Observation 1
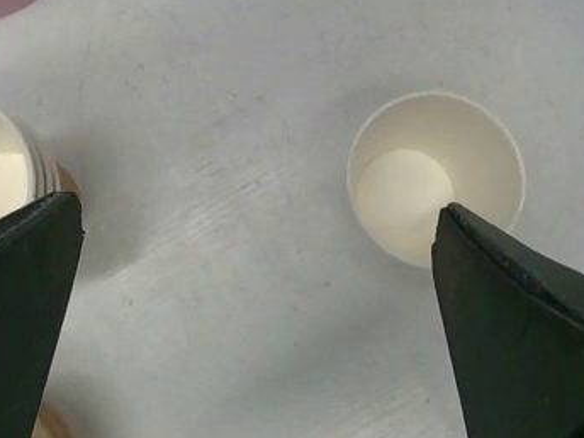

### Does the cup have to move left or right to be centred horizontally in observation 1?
left

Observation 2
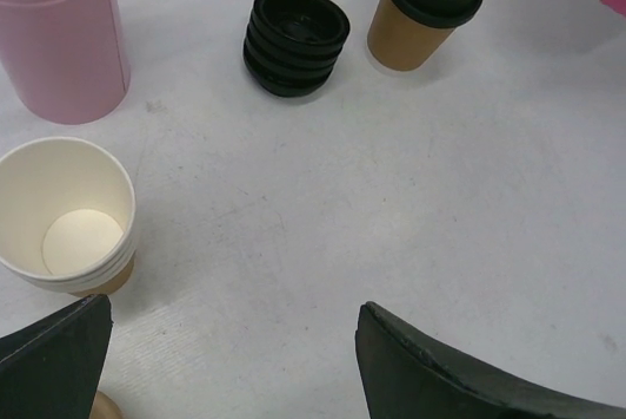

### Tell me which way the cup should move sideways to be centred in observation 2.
left

